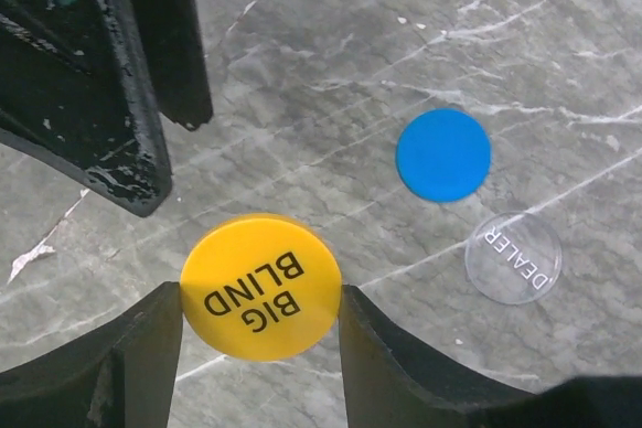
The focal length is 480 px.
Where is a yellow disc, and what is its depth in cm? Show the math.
Position in the image: (260, 274)
Edge pixels: (181, 287), (340, 287)
Span in pixels = 340 − 181 = 159 px
True span ≈ 4.8 cm
Depth = focal length × true span ÷ span in pixels = 480 × 4.8 ÷ 159 = 14.5 cm
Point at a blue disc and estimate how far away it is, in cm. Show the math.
Position in the image: (442, 149)
Edge pixels: (396, 156), (491, 156)
Span in pixels = 491 − 396 = 95 px
True span ≈ 5.1 cm
Depth = focal length × true span ÷ span in pixels = 480 × 5.1 ÷ 95 = 25.8 cm
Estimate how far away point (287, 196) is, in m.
0.267
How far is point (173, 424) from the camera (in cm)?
27.1
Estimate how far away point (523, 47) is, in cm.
25.9
